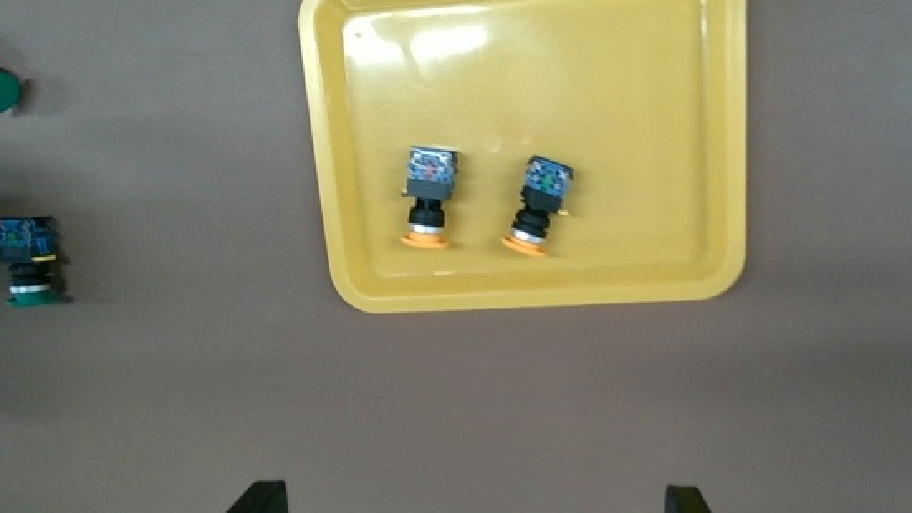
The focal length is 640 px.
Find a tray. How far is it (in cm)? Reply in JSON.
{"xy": [687, 115], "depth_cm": 50.4}
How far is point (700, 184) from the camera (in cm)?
51.5
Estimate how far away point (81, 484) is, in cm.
62.7
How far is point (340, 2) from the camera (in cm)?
49.3
